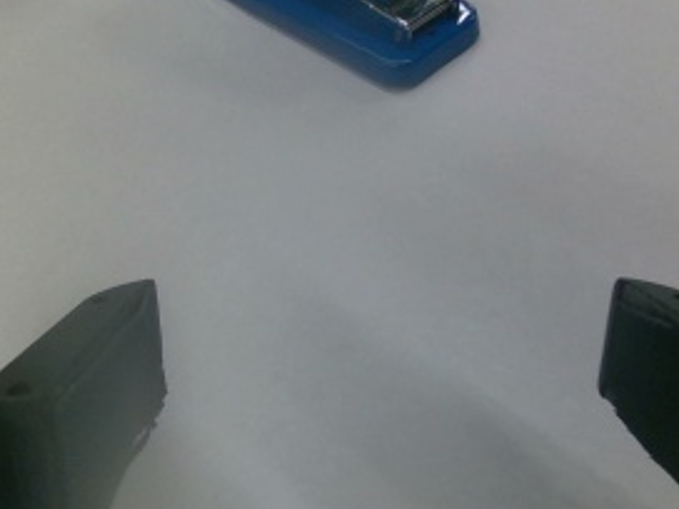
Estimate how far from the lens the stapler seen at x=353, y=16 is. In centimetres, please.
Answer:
roughly 20.6 cm
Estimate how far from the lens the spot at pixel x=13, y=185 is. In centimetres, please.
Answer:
roughly 19.5 cm
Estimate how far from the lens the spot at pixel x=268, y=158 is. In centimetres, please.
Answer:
roughly 18.9 cm
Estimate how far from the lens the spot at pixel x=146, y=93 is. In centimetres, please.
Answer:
roughly 21.5 cm
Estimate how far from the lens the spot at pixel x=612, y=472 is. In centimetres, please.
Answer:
roughly 12.4 cm
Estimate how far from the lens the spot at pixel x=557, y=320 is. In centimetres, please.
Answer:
roughly 14.5 cm
